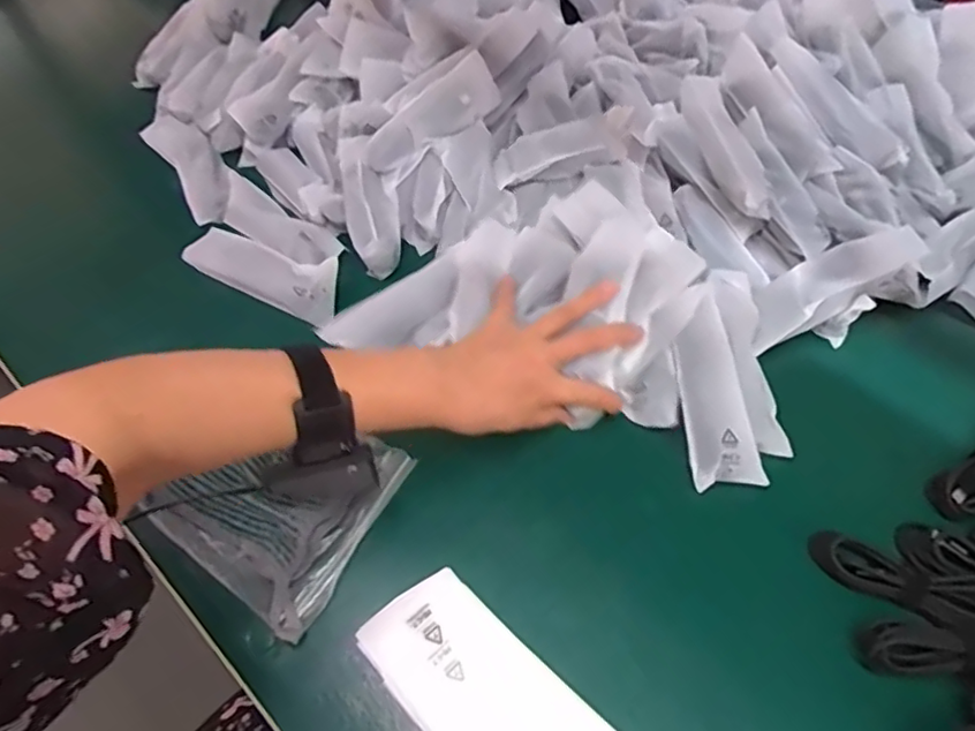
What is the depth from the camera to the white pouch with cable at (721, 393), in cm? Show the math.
Edges: (707, 292), (759, 485)
Actual size parallel to the image plane: about 14.8 cm
Size in pixels = sqrt((759 - 707)^2 + (485 - 292)^2) = 200 px
Focal length: about 660 px
Distance from the camera = focal length * actual size / size in pixels = 660 * 14.8 / 200 = 48.8 cm
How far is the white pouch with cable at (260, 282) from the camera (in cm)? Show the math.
Edges: (182, 257), (335, 294)
Actual size parallel to the image plane: about 14.4 cm
Size in pixels = sqrt((335 - 182)^2 + (294 - 257)^2) = 157 px
Distance from the camera = focal length * actual size / size in pixels = 660 * 14.4 / 157 = 60.5 cm
